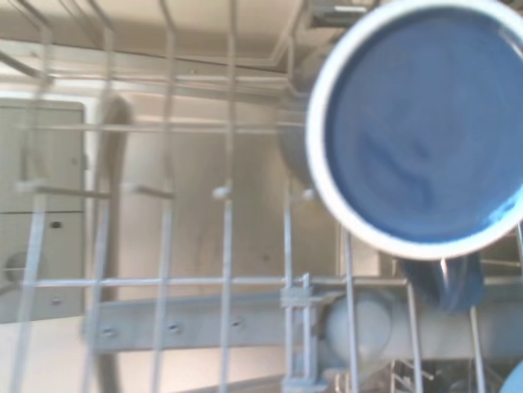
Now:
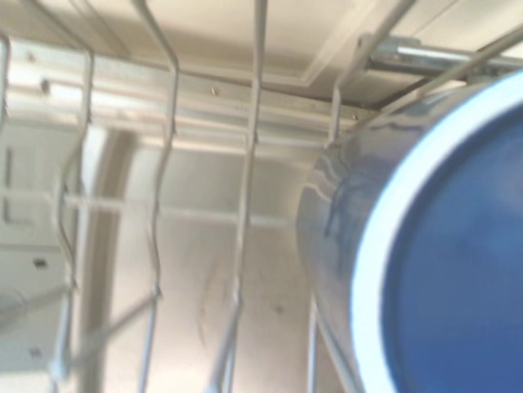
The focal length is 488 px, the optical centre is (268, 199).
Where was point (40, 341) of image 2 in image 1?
[61, 293]
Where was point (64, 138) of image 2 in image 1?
[68, 117]
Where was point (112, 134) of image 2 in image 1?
[108, 112]
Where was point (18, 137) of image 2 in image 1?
[29, 118]
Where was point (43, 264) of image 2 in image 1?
[59, 226]
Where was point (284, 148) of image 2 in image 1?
[259, 117]
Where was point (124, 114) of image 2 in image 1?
[117, 94]
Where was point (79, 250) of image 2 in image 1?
[88, 213]
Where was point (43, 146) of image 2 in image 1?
[51, 124]
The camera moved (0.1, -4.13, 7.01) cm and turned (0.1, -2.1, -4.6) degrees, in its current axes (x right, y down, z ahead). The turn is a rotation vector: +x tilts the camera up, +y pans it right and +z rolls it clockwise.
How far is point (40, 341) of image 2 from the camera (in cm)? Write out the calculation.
In image 1: (61, 293)
Lens distortion: small
Corrected for the turn = (61, 293) rotated by (-0.1, 2.1, 4.6) degrees = (75, 277)
Parallax in y = 277 - 341 = -64 px
Pixels from centre = 277 - 199 = 78 px
Depth = (focal length * move down - pixels from centre * move ahead) / parallax = (488 * (-4.13) - 78 * 7.01) / (-64) = (-2015.44 - 546.78) / (-64) = -2562.22 / (-64) = 40.0 cm
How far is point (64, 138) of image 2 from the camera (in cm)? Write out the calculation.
In image 1: (68, 117)
Lens distortion: small
Corrected for the turn = (68, 117) rotated by (-0.1, 2.1, 4.6) degrees = (96, 104)
Parallax in y = 104 - 138 = -34 px
Pixels from centre = 104 - 199 = -95 px
Depth = (focal length * move down - pixels from centre * move ahead) / parallax = (488 * (-4.13) - (-95) * 7.01) / (-34) = (-2015.44 - (-665.95)) / (-34) = -1349.49 / (-34) = 39.7 cm
